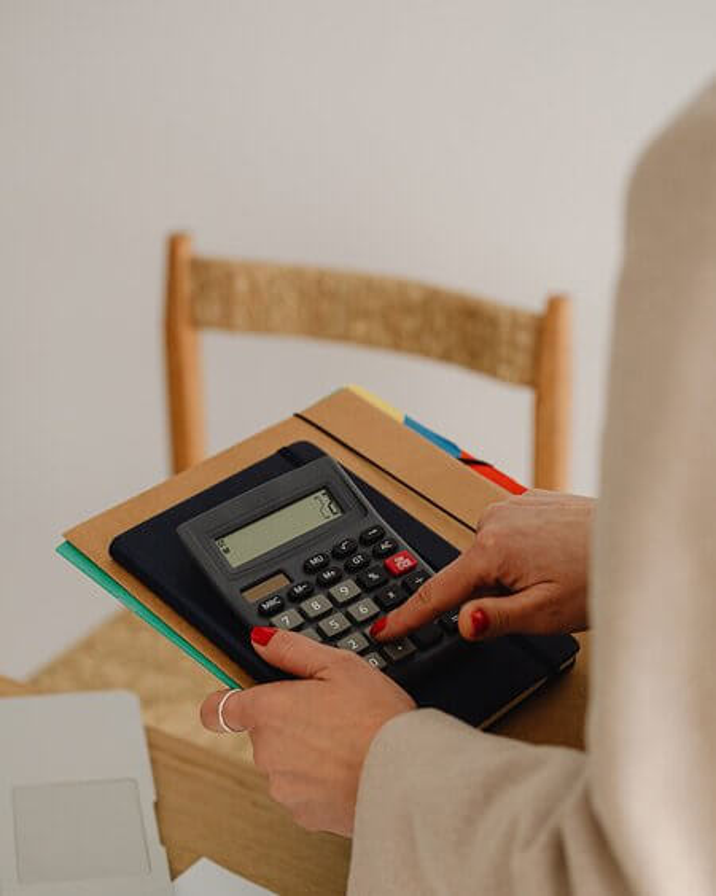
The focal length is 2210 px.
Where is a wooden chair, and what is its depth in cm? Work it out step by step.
Pixel: (366, 327)
Edge pixels: (166, 307), (570, 365)
Apparent size = √((570 - 166)² + (365 - 307)²) = 408 px
Physical size ≈ 36.6 cm
Distance = focal length · physical size / apparent size = 2210 · 36.6 / 408 = 198.2 cm
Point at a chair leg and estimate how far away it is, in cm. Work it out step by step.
Pixel: (183, 358)
Edge pixels: (177, 234), (186, 467)
Apparent size = √((186 - 177)² + (467 - 234)²) = 233 px
Physical size ≈ 21.9 cm
Distance = focal length · physical size / apparent size = 2210 · 21.9 / 233 = 207.7 cm
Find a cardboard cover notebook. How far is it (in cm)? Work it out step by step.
Pixel: (384, 483)
Edge pixels: (73, 530), (575, 645)
Apparent size = √((575 - 73)² + (645 - 530)²) = 515 px
Physical size ≈ 30.3 cm
Distance = focal length · physical size / apparent size = 2210 · 30.3 / 515 = 130.0 cm
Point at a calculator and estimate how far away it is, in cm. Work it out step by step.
Pixel: (317, 565)
Edge pixels: (212, 508), (457, 645)
Apparent size = √((457 - 212)² + (645 - 508)²) = 281 px
Physical size ≈ 16.2 cm
Distance = focal length · physical size / apparent size = 2210 · 16.2 / 281 = 127.4 cm
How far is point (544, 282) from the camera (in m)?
2.427
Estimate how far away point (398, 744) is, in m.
1.139
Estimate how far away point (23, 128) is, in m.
2.433
